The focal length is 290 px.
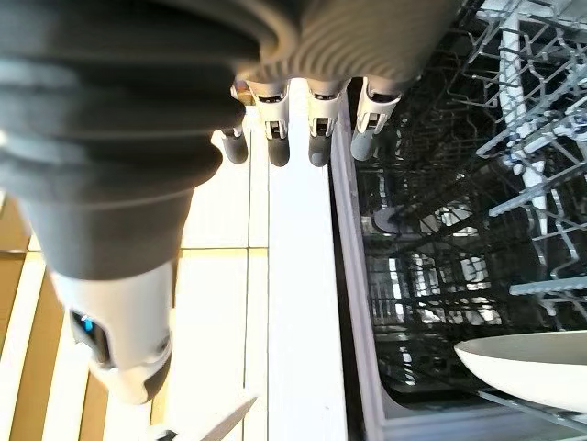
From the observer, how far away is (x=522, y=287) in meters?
0.287

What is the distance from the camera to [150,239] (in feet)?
0.197

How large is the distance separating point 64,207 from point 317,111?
125 mm

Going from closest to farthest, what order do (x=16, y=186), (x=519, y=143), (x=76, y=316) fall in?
(x=16, y=186) < (x=76, y=316) < (x=519, y=143)

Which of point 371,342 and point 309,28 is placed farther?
point 371,342

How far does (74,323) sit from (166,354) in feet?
0.092

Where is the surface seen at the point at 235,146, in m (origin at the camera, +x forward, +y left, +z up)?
(0.158, 0.024, 0.048)

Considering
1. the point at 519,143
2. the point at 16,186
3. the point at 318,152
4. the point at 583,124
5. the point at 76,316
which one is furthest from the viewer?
the point at 519,143

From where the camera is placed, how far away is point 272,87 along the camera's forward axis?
0.126 metres

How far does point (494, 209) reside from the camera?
1.057 feet

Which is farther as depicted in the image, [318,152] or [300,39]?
[318,152]

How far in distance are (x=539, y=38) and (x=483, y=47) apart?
55 millimetres

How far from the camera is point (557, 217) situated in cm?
28.0

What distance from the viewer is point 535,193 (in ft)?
0.968

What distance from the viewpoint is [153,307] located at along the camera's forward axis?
72mm

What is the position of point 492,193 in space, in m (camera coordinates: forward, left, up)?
(0.379, -0.277, 0.054)

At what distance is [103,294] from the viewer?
2.47 inches

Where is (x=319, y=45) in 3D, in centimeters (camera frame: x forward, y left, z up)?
(6.7, -0.9, 4.4)

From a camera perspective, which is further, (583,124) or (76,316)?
(583,124)

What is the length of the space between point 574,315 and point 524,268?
0.224 ft

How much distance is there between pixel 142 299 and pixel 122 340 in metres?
0.014

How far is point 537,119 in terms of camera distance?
309 millimetres

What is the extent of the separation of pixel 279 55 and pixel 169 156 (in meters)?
0.036
